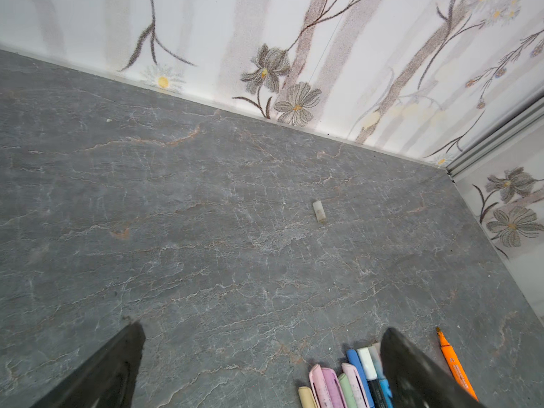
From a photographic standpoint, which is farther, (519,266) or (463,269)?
(519,266)

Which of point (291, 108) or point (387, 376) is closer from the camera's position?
point (387, 376)

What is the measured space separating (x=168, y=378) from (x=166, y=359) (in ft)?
0.052

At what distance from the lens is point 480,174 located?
29.55 inches

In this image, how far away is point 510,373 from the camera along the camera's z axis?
1.408 ft

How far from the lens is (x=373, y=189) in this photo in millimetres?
542

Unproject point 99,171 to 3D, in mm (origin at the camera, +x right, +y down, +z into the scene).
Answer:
(-228, -40, 303)

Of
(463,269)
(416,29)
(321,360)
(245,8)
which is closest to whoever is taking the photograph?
(321,360)

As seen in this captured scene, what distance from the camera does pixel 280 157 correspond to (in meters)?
0.468

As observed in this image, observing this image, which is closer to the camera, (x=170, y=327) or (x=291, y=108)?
(x=170, y=327)

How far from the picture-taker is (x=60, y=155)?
0.957 ft

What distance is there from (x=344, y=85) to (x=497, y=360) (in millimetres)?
553

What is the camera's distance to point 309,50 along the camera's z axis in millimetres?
461

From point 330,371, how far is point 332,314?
0.069m

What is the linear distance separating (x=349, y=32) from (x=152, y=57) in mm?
362

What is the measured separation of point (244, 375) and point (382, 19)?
570 millimetres

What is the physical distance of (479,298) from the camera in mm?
499

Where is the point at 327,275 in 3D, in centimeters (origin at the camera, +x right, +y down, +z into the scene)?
(8.4, 10.3, 37.2)

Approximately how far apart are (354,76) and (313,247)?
36.2 cm

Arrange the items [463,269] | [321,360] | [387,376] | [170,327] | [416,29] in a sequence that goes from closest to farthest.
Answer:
[387,376]
[170,327]
[321,360]
[416,29]
[463,269]

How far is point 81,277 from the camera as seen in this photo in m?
0.239

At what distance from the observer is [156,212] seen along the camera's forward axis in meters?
0.308

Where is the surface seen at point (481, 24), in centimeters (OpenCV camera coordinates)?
(40.5, -32.6, 48.0)
